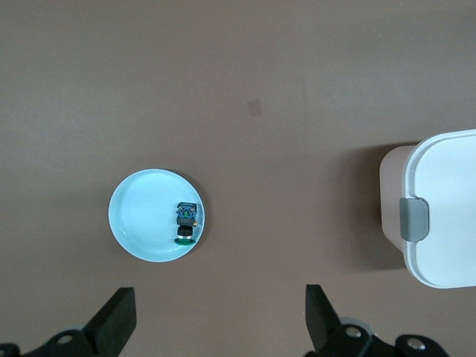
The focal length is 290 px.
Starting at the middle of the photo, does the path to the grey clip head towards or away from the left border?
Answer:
away from
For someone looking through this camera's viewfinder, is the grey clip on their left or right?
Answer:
right
